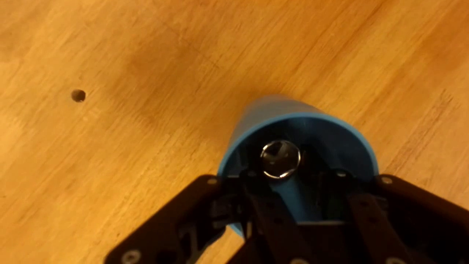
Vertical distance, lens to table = 20.1 centimeters
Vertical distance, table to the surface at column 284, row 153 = 3.3 centimeters
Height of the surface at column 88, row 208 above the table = 0.0 centimeters
